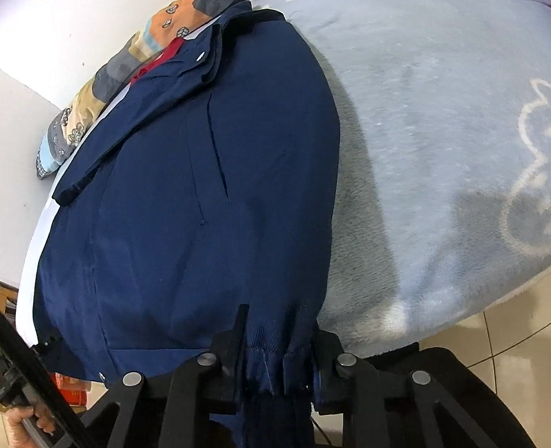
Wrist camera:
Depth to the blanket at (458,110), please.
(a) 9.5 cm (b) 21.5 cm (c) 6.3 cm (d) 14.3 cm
(a) 9.5 cm
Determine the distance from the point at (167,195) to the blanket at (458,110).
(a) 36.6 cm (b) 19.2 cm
(b) 19.2 cm
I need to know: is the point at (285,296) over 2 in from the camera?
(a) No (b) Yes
(b) Yes
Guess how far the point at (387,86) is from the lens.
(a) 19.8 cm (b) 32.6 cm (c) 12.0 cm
(c) 12.0 cm
